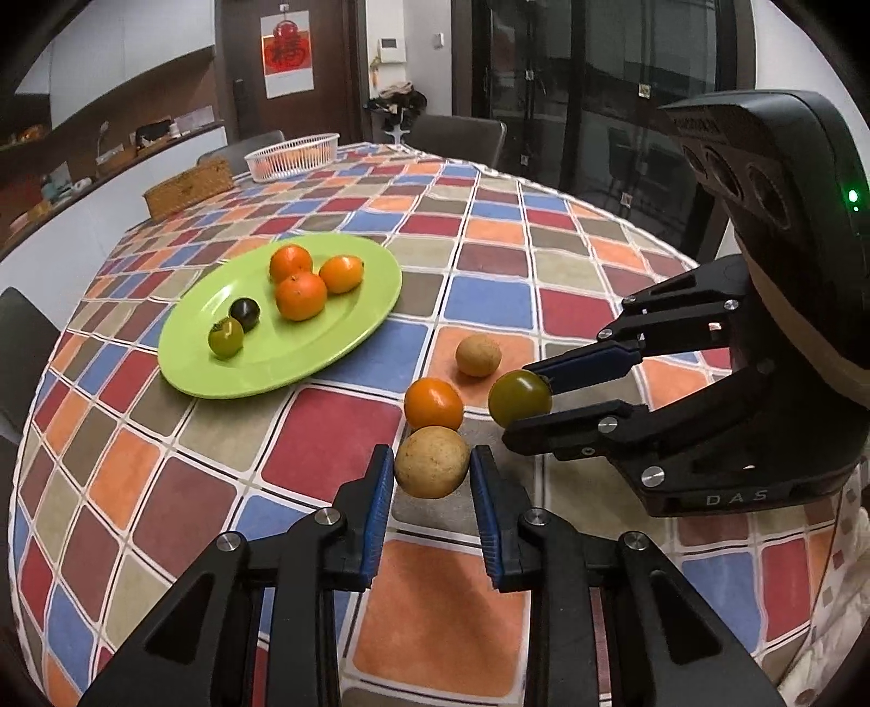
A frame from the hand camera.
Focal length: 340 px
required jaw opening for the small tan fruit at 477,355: 2.8 centimetres
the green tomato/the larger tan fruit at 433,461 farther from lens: the green tomato
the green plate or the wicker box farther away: the wicker box
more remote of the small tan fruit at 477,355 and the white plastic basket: the white plastic basket
